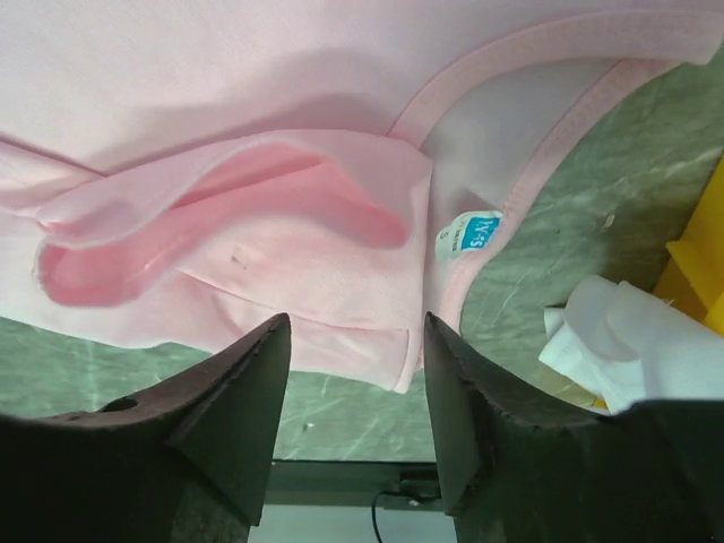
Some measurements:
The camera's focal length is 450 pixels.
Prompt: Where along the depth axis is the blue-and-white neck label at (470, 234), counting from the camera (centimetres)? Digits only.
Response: 19

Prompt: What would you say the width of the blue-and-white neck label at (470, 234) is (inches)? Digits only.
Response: 1

